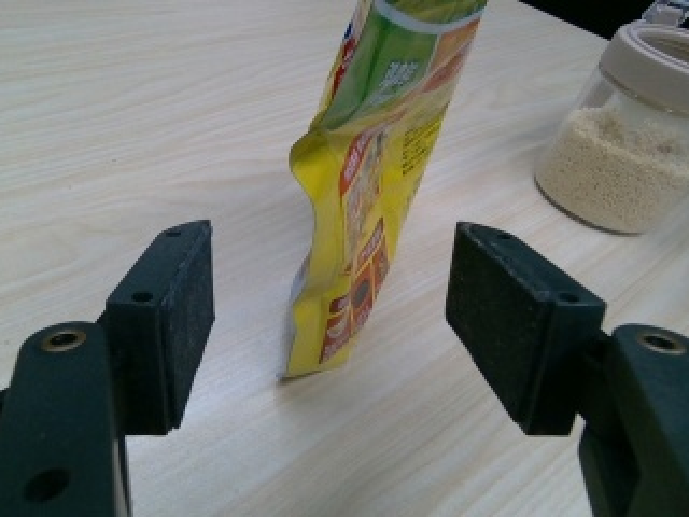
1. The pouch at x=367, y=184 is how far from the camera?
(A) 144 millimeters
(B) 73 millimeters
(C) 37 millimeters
(A)
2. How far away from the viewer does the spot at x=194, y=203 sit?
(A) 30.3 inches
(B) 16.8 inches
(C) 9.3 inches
(C)
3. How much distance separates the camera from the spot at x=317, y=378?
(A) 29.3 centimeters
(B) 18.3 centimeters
(B)
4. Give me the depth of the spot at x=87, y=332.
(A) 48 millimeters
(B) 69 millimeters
(B)
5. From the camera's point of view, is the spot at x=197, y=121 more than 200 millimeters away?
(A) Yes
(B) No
(A)
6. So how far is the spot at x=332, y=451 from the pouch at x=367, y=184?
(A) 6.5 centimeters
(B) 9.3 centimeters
(B)
